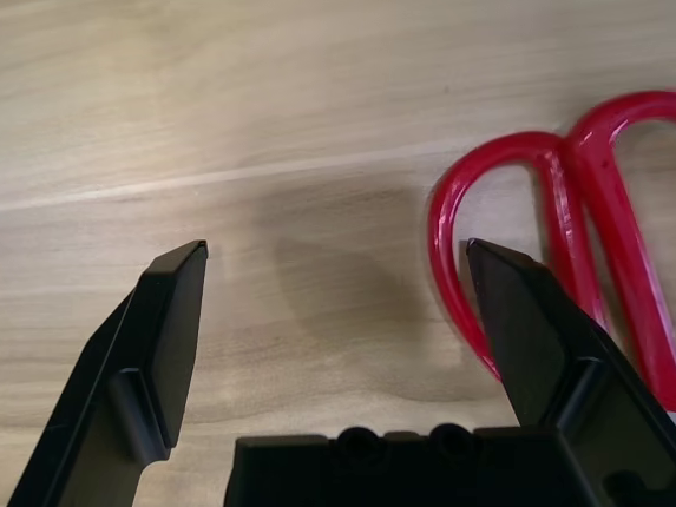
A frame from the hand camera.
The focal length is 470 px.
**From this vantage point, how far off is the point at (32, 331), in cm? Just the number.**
18.0

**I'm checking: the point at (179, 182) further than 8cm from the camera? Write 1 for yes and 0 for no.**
1

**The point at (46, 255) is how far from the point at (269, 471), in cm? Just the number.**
15.8

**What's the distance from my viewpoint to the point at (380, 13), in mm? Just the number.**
157

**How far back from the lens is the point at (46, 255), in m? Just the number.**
0.177

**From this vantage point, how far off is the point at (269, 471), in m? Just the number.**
0.061

